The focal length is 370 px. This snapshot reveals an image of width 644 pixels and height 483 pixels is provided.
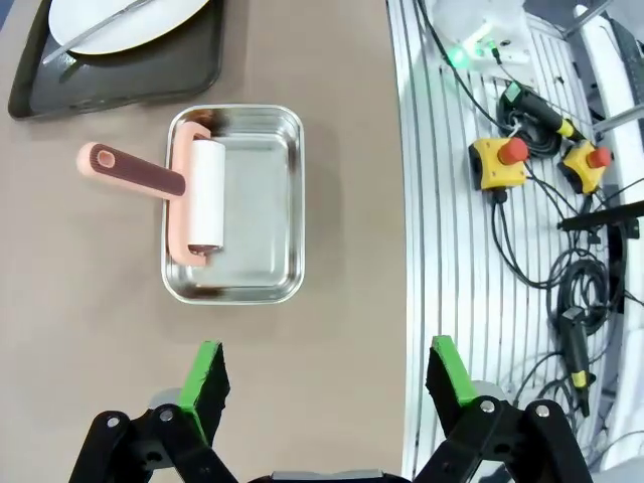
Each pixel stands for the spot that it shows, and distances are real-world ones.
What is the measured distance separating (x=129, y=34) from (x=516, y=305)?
71.0 cm

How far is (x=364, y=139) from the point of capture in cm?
39.5

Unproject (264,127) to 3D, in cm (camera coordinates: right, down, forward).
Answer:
(-5.9, -12.4, 36.1)

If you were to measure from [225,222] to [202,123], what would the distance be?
10.5cm

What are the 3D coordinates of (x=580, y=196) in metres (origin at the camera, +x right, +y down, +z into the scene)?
(0.531, -0.104, 0.614)

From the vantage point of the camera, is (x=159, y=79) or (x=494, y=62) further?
(x=494, y=62)

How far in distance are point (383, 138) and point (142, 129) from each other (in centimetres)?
27.3

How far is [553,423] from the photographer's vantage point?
79mm

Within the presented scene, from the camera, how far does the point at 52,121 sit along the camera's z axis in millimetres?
341

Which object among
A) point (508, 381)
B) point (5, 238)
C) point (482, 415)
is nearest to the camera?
point (482, 415)

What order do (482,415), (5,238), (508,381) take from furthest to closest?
(508,381) > (5,238) > (482,415)

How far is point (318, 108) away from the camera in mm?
390

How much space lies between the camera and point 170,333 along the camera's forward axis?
350 mm

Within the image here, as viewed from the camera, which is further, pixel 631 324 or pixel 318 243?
pixel 631 324

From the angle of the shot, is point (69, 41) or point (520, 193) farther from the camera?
point (520, 193)

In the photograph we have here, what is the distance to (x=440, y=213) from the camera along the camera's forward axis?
0.560 m

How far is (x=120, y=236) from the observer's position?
34.8 cm

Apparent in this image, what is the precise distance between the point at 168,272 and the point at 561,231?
2.205 feet

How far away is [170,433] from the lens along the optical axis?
0.086 meters

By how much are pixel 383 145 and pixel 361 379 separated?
261 millimetres

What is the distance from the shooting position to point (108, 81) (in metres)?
0.353

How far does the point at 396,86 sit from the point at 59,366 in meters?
0.517

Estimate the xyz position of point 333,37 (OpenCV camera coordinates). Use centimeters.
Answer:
(1.5, -25.8, 39.9)
